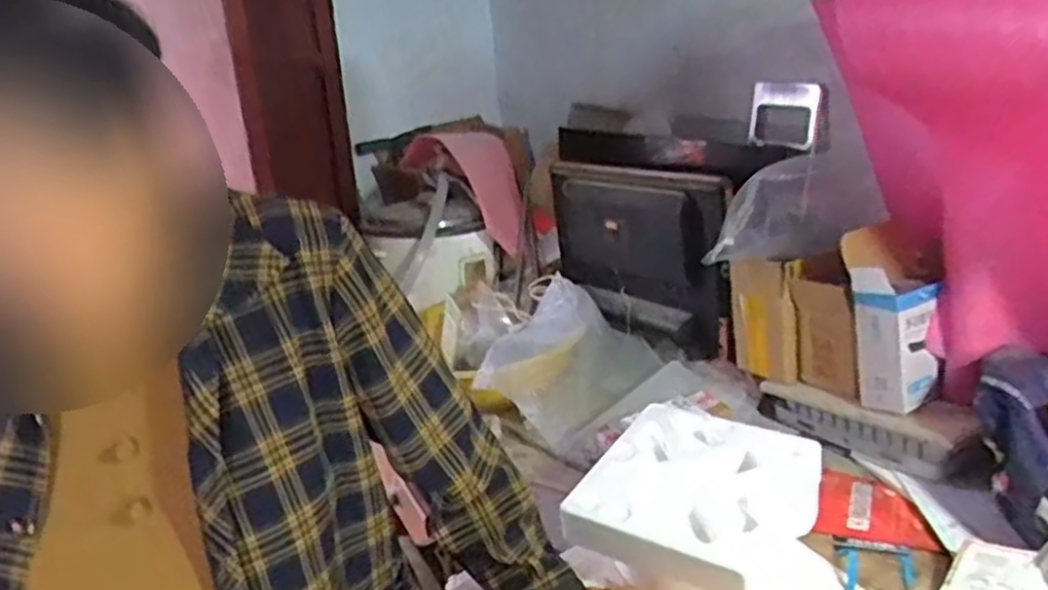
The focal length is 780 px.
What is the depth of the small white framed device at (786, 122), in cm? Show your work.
Opposite edges: (749, 116), (827, 116)
Real span: about 11.9 cm
Apparent span = 827 - 749 = 78 px
Depth = focal length * real span / apparent span = 780 * 11.9 / 78 = 119.0 cm
